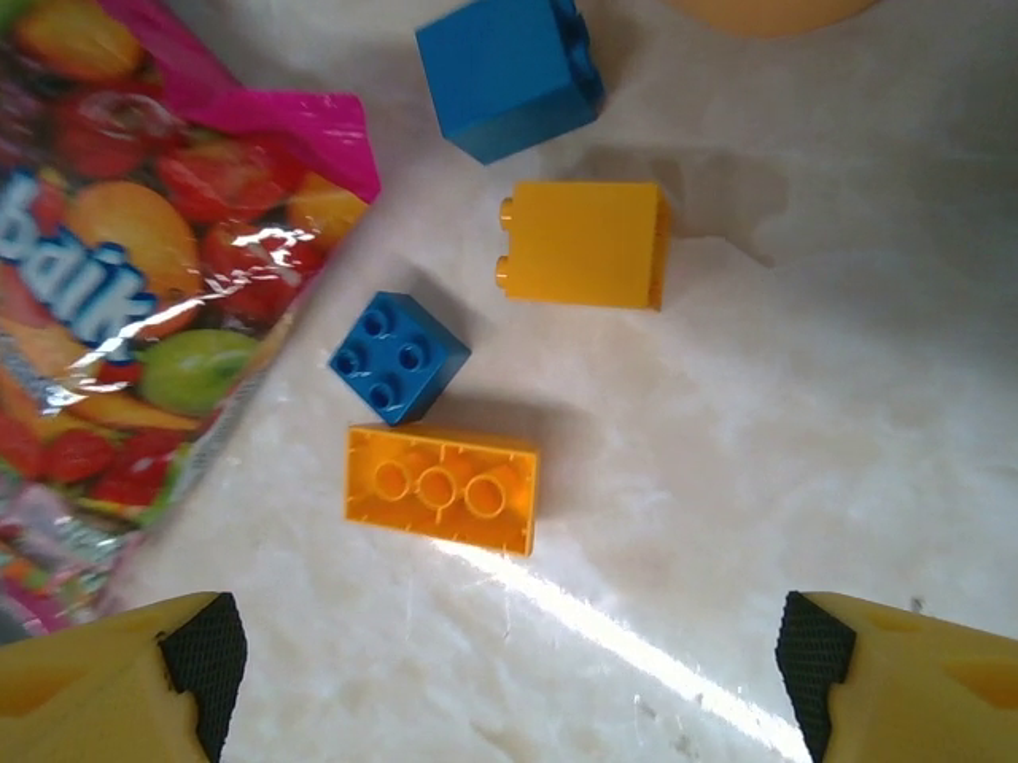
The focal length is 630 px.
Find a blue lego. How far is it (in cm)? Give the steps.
Position in the image: (514, 80)
Edge pixels: (431, 96), (589, 51)
Apparent span = √((589 − 431)² + (96 − 51)²) = 164 px
Physical span ≈ 4.4 cm
Distance from the camera = focal length × physical span ÷ apparent span = 630 × 4.4 ÷ 164 = 16.9 cm
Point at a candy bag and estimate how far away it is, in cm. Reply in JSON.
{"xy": [178, 202], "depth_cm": 18.3}
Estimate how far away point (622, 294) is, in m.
0.16
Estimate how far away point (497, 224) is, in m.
0.20
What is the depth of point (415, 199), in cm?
21.0
